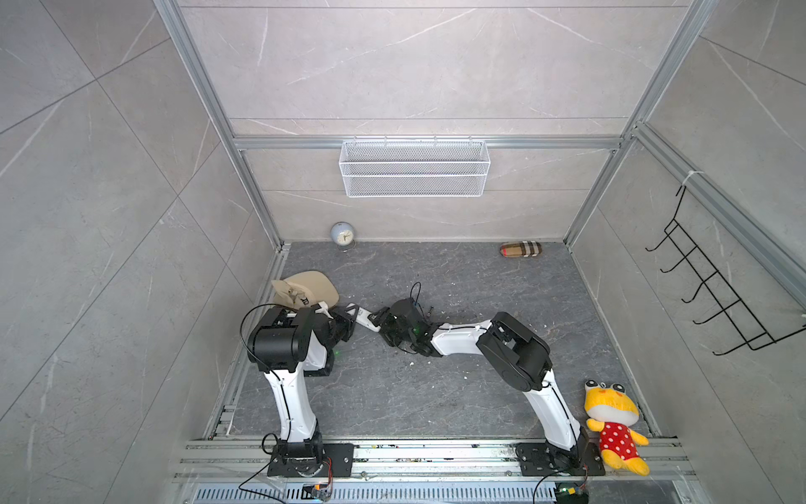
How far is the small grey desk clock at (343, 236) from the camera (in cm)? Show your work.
True size ≈ 12.5 cm
Opposite edges: (338, 221), (348, 251)
Size in the image = √((348 - 338)² + (251 - 221)²) = 32 px
Focal length ≈ 310 px
Distance from the camera = focal length × true size / size in the image = 310 × 12.5 / 32 = 121.1 cm
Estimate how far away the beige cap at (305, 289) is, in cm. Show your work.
True size ≈ 19.5 cm
Opposite edges: (275, 290), (335, 288)
Size in the image = √((335 - 275)² + (290 - 288)²) = 60 px
Distance from the camera = focal length × true size / size in the image = 310 × 19.5 / 60 = 100.8 cm
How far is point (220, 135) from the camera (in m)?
0.890
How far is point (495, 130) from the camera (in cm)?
92.2
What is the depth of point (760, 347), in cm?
58.3
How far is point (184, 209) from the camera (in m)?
0.761
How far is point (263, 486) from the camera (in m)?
0.717
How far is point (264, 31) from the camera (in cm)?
73.2
